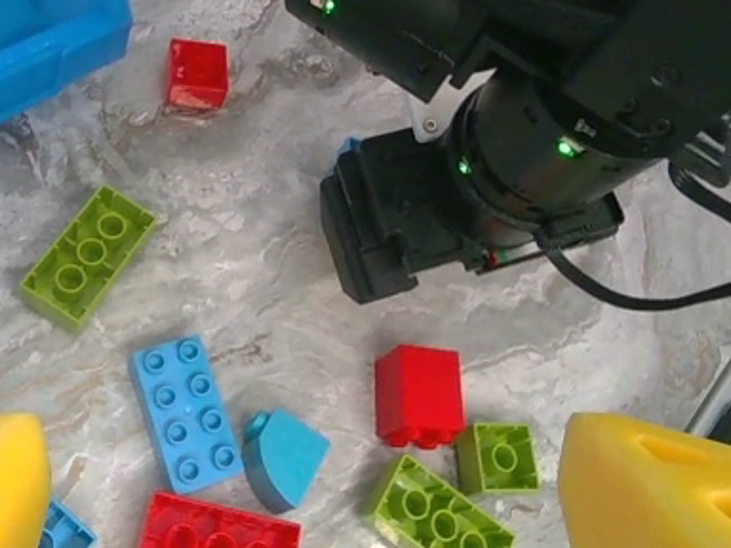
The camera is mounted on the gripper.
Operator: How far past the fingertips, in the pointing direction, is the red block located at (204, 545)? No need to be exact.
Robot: 135 mm
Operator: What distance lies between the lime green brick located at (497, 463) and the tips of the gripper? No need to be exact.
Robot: 307 mm
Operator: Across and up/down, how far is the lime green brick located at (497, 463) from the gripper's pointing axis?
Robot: right 97 mm / down 213 mm
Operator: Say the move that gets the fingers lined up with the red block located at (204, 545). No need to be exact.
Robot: left 38 mm / down 190 mm
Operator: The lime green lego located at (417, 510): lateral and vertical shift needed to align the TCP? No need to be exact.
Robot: right 54 mm / down 213 mm
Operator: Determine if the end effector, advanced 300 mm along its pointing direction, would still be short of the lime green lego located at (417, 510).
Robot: no
